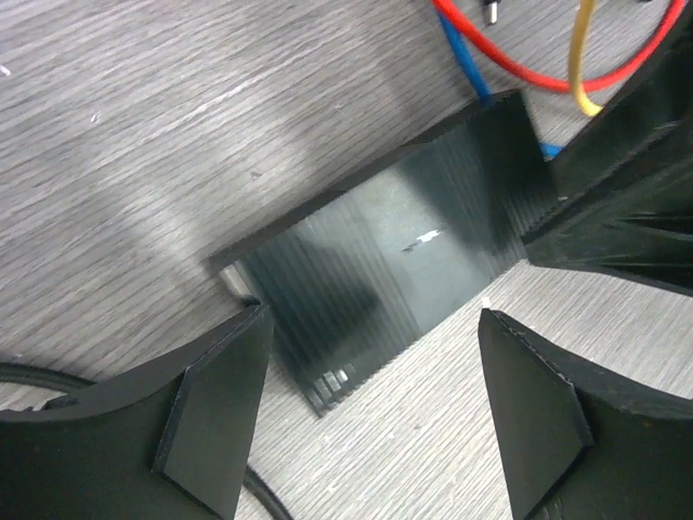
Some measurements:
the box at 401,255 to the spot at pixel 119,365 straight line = 4 inches.
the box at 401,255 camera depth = 7 inches.
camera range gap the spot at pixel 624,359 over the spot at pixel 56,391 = 5 inches.
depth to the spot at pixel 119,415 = 3 inches.
